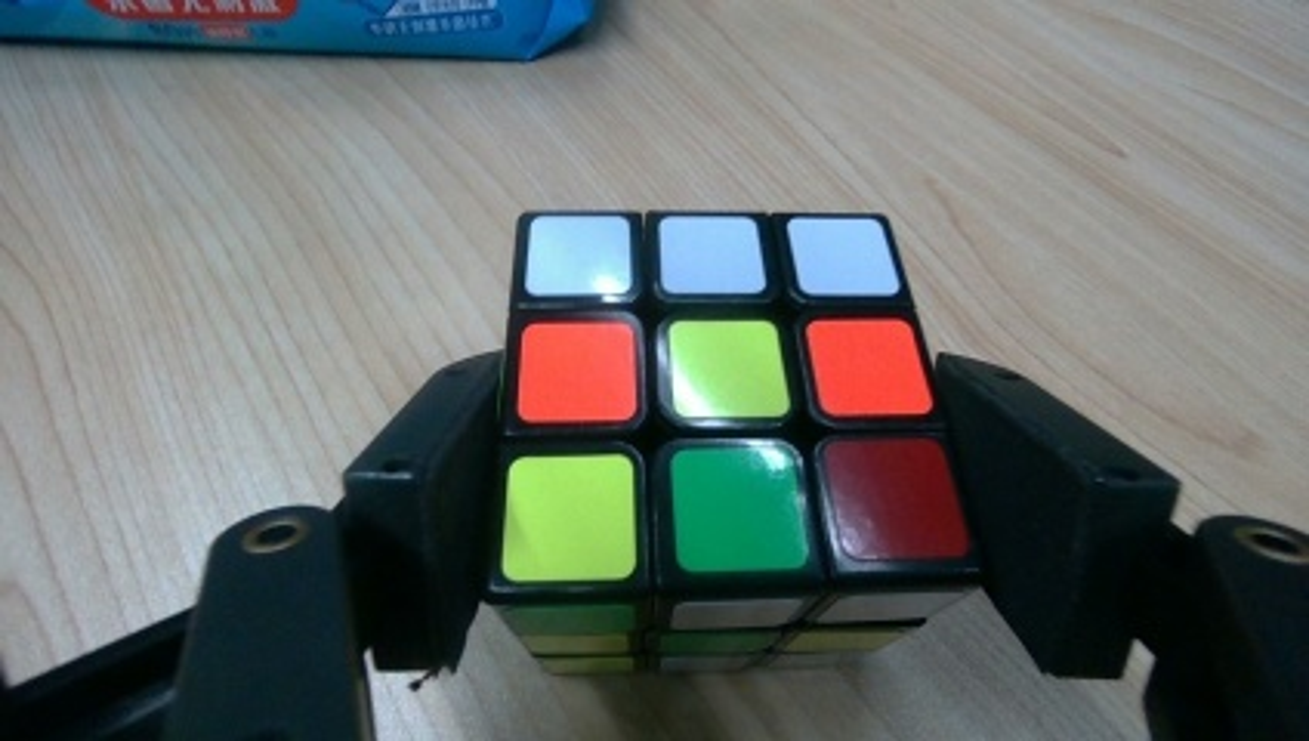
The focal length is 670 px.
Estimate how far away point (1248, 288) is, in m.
0.169
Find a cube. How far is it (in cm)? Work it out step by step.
Pixel: (727, 418)
Edge pixels: (504, 443), (946, 443)
Span in the image = 946 - 504 = 442 px
Real span: about 4.8 cm
Distance = focal length * real span / span in the image = 670 * 4.8 / 442 = 7.3 cm
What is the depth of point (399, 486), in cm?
6.2
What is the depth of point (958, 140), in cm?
19.6
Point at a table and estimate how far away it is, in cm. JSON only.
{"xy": [233, 233], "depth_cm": 16.8}
